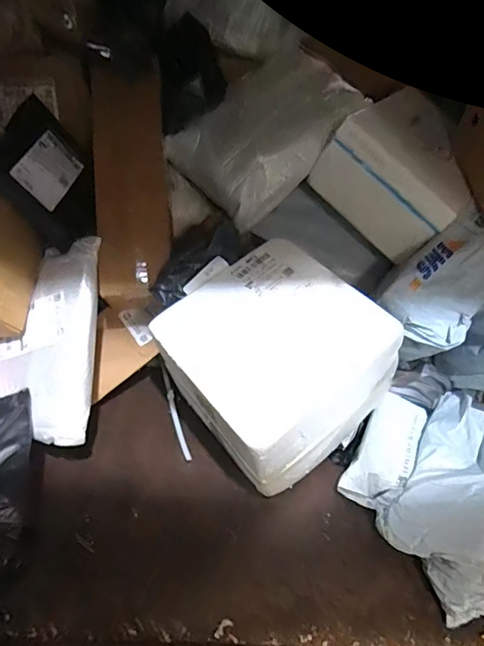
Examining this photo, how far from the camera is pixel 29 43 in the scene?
0.699 m

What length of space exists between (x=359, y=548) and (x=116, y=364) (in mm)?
468

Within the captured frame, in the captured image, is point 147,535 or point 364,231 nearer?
point 147,535

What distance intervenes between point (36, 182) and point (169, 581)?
578 mm

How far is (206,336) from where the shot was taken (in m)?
0.624

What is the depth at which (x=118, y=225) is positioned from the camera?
2.283 ft

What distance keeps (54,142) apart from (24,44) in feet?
0.531

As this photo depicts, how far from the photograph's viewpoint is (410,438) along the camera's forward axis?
2.376 feet

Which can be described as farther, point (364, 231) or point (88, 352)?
point (364, 231)

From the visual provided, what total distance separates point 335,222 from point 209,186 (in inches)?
8.79

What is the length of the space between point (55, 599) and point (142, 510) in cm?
14.3

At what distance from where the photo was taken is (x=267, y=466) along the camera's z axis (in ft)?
1.847

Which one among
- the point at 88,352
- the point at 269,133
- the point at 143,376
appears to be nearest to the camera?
the point at 88,352

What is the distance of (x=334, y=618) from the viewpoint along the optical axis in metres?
0.566

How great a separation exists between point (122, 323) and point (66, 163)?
0.895 feet

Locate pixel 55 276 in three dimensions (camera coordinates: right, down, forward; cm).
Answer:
(-27.7, -6.9, 67.3)

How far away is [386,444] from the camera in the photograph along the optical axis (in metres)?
0.710

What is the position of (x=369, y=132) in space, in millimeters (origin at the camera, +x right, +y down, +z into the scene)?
(200, -298, 708)

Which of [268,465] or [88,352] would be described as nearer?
[268,465]

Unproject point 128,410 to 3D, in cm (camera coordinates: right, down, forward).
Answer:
(-19.2, 14.9, 76.8)

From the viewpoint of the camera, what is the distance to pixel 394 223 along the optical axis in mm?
750

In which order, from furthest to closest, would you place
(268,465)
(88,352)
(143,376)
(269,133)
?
(143,376), (269,133), (88,352), (268,465)

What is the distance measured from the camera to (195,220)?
86.6 centimetres
